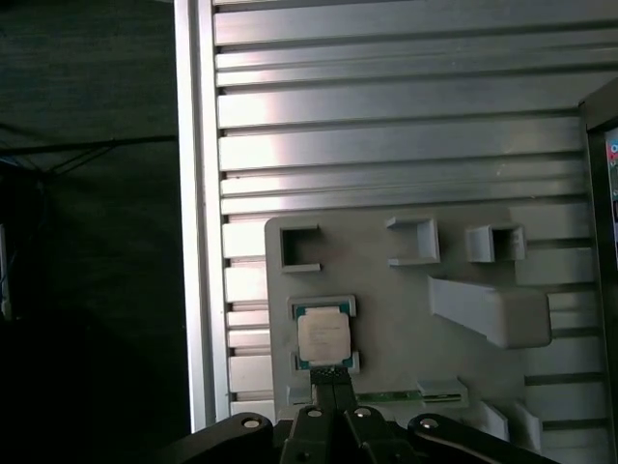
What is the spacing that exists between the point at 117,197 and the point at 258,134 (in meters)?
1.024

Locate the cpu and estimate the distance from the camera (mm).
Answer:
[324,336], 320 mm

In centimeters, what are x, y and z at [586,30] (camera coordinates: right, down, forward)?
(25.7, -18.9, 34.9)

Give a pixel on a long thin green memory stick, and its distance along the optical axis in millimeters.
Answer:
(387, 395), 325 millimeters

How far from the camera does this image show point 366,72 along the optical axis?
0.353 meters

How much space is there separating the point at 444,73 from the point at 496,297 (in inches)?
9.36

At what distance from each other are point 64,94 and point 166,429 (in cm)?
112.6

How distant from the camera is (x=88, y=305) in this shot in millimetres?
1189

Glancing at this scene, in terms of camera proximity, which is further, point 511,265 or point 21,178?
point 21,178

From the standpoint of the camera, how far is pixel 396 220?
11.84 inches

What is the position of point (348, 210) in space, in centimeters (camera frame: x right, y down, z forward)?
(3.7, -2.3, 34.7)

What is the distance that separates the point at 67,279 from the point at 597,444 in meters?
1.328

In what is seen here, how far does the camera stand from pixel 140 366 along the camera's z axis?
1.180 m

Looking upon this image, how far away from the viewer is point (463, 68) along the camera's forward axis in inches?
13.81

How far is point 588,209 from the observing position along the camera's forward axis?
1.102 ft

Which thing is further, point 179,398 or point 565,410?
point 179,398

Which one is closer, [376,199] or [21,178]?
[376,199]

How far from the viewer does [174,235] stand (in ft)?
3.932

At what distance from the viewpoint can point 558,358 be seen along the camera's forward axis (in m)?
0.334
